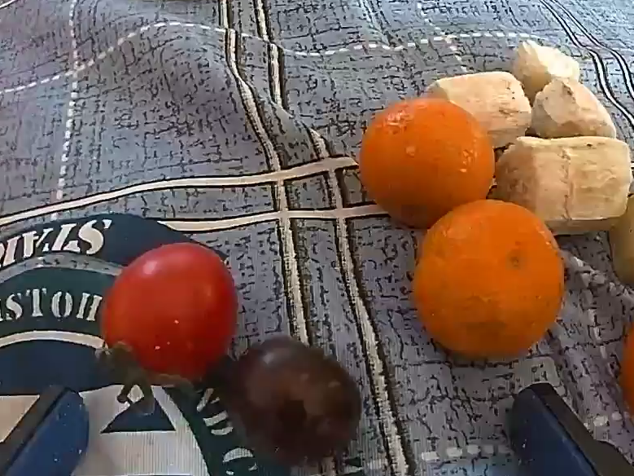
If the dark purple grape located at (295, 398) slides left in the image, does the sideways gap between it and the red tomato located at (171, 309) get smaller?

yes

To get the dark purple grape located at (295, 398) sliding toward the red tomato located at (171, 309), which side of it do I hit, left or right, camera view?

right

